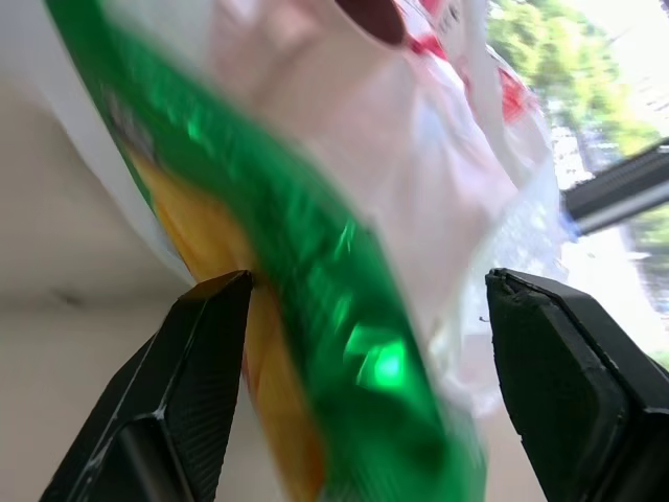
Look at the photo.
**Question:** How far away from the viewer does the spot at pixel (x=227, y=267) sit? Roughly is fine.
**Answer:** About 10 cm.

**Question:** Find the distance between the spot at pixel (x=594, y=304) and the camera. Roughly is fine.
**Answer:** About 7 cm.

**Question:** How far is the spot at pixel (x=200, y=243) from me, looking through this camera? Roughly is fine.
**Answer:** About 10 cm.

**Question:** Estimate how far from the lens the spot at pixel (x=94, y=412) is. Roughly is fine.
**Answer:** About 6 cm.

